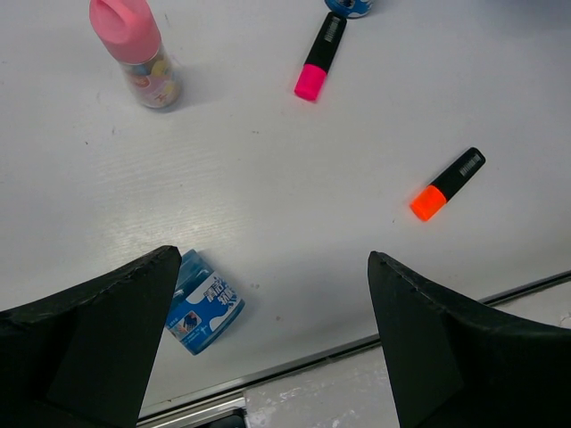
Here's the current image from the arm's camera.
Q1. I need the width of the highlighter near [439, 192]. [millimetres]
A1. 25

Q2. Between the pink-capped bottle near [123, 24] and the blue jar near [205, 305], which is further from where the shot was taken?
A2. blue jar

Q3. How far away from the viewer does the highlighter near [439, 192] sit (millimetres)?
A3. 375

